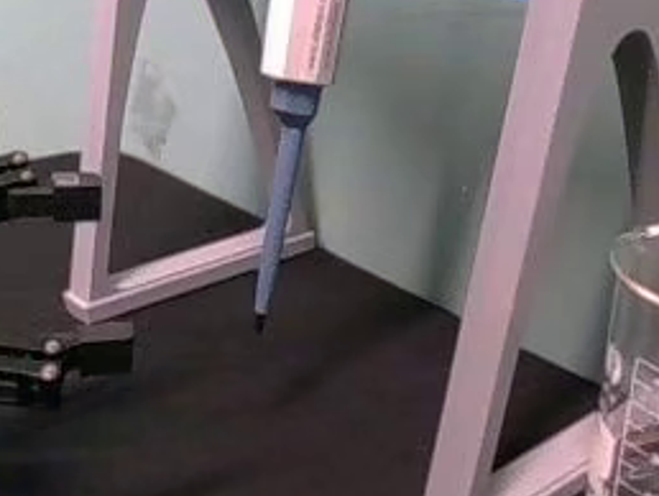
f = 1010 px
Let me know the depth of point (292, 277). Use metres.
0.623 metres.
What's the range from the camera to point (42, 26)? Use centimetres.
It's roughly 91.5 centimetres from the lens.
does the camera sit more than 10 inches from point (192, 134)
Yes.
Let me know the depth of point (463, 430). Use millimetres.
367 millimetres or so.
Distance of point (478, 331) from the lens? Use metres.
Estimated at 0.358 metres.
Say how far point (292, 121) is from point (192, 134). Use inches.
approx 14.4 inches
